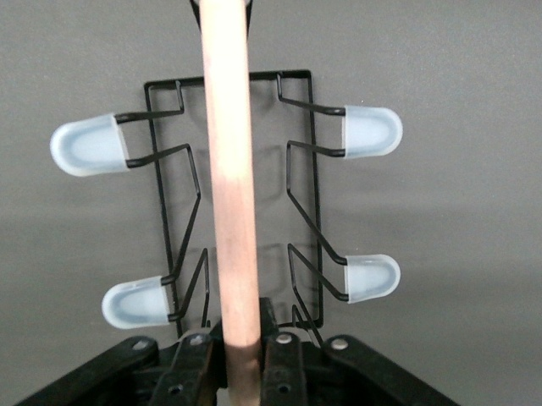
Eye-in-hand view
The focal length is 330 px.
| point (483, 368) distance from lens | 345 millimeters |
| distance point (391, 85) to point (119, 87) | 225 millimeters |
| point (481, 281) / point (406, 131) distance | 172 millimeters |
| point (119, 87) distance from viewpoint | 259 millimeters |
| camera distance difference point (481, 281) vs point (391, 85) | 45 millimeters |
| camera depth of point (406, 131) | 289 millimeters |
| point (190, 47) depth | 259 millimeters |
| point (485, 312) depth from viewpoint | 332 millimeters |
